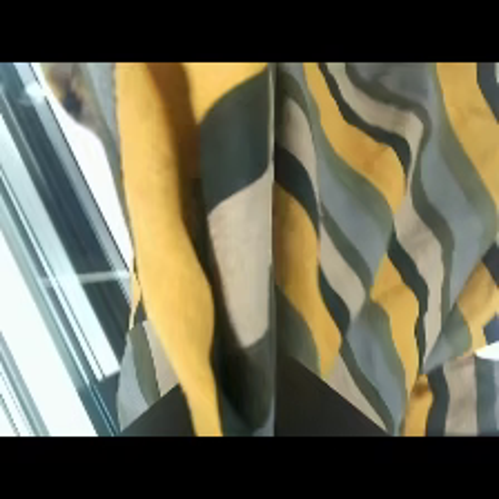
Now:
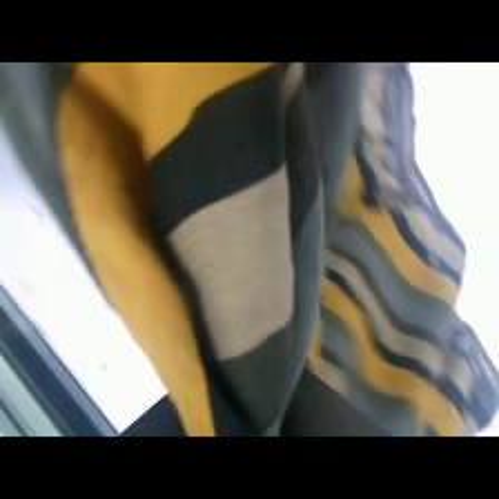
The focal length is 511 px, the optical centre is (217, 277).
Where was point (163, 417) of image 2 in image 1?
on the gripper
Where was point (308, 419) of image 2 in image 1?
on the gripper
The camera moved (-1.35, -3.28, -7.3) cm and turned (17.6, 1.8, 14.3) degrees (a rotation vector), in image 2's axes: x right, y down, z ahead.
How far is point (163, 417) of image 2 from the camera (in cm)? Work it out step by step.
Same point in image 1: it moves with the camera, so can't triangulate
Depth ≈ 10.8 cm
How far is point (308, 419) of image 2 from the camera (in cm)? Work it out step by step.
Same point in image 1: it moves with the camera, so can't triangulate
Depth ≈ 10.8 cm
